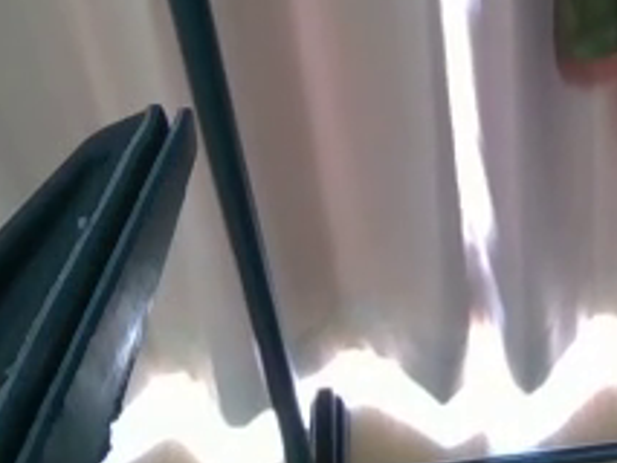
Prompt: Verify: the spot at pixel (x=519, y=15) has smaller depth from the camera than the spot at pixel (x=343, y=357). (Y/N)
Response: Y

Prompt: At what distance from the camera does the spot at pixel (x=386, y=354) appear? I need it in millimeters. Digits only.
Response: 972

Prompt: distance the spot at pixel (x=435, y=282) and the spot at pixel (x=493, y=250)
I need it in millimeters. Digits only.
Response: 63

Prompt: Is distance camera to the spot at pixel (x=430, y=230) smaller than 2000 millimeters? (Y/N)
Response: Y

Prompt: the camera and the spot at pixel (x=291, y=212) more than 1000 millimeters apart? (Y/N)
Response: N

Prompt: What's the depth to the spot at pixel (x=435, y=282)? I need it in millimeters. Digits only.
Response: 870

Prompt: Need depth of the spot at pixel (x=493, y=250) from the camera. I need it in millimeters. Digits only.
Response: 843

